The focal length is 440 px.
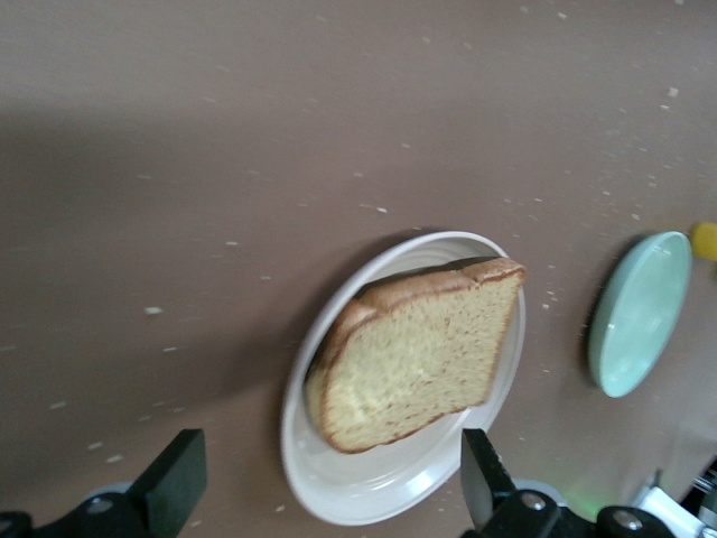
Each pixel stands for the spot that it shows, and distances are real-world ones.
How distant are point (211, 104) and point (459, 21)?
0.492 feet

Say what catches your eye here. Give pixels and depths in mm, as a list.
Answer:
- plate [370, 487]: 291 mm
- slice [419, 353]: 256 mm

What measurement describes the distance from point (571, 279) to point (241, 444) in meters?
0.326

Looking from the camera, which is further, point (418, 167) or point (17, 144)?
point (418, 167)

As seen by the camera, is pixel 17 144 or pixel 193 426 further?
pixel 193 426

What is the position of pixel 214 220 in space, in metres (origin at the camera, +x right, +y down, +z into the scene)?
(-0.065, -0.023, 0.190)

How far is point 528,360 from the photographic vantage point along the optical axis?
0.400 meters

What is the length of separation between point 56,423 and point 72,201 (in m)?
0.091

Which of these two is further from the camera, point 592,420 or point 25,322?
point 592,420

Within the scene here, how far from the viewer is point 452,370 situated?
283mm

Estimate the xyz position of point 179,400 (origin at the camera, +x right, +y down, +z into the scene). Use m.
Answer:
(-0.087, 0.060, 0.205)

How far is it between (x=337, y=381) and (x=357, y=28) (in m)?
0.172

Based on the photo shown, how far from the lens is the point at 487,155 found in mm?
284

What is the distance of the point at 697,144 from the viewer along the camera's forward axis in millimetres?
497

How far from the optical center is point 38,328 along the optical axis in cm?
16.2

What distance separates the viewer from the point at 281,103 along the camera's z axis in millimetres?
193

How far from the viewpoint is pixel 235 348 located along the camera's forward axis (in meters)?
0.214

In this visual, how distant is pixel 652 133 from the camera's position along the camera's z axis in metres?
0.421
